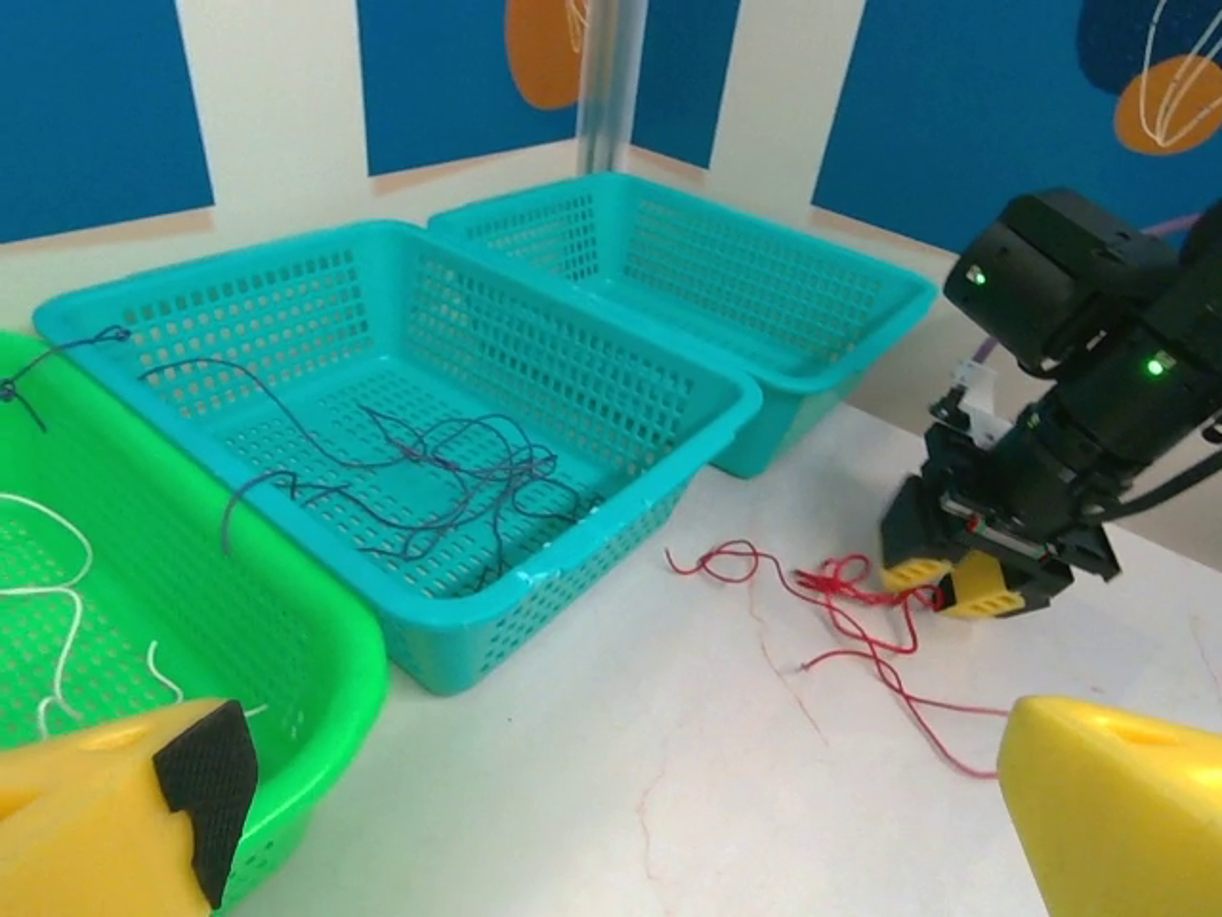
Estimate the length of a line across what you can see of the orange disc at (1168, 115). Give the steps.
Real span ≈ 5.8 cm
Edge pixels: (1168, 60), (1168, 153)
Span in pixels = 153 - 60 = 93 px
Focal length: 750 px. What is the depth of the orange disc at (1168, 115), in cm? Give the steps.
Depth = focal length × real span / span in pixels = 750 × 5.8 / 93 = 46.8 cm
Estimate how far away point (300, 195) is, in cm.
55.3
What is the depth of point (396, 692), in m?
0.365
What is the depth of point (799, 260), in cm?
66.3
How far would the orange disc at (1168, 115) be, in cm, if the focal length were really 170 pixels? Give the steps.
Depth = focal length × real span / span in pixels = 170 × 5.8 / 93 = 10.6 cm
